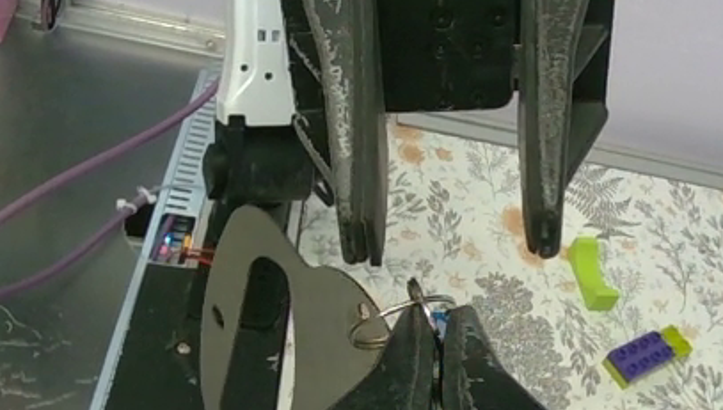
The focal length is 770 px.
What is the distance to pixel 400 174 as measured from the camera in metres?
0.811

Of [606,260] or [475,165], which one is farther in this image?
[475,165]

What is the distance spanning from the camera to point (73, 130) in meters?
0.761

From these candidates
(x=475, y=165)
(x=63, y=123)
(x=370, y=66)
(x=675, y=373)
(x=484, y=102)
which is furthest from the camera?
(x=475, y=165)

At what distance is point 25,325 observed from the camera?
60.7 cm

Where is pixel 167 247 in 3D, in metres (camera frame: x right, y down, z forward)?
(-0.165, 0.037, 0.686)

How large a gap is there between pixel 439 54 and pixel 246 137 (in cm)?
38.9

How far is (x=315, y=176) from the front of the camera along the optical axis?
64.3 centimetres

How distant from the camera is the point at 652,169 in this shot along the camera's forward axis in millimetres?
929

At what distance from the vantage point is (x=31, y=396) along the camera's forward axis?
56.9 cm

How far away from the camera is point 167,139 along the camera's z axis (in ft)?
2.551

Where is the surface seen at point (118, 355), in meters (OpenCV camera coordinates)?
(-0.183, 0.115, 0.602)

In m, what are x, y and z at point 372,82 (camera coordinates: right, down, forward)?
(0.003, -0.025, 0.160)

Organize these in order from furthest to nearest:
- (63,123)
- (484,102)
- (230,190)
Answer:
(63,123) > (230,190) > (484,102)

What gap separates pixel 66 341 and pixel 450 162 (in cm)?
42.5

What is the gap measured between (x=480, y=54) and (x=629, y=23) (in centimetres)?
73.9

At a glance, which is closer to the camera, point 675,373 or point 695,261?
point 675,373

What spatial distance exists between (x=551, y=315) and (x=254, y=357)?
282 millimetres

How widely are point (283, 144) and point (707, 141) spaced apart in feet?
2.140

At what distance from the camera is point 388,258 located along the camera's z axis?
726 millimetres

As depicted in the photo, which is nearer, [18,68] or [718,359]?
[718,359]

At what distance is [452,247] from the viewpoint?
75.1cm

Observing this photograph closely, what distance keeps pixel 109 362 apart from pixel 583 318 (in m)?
0.421
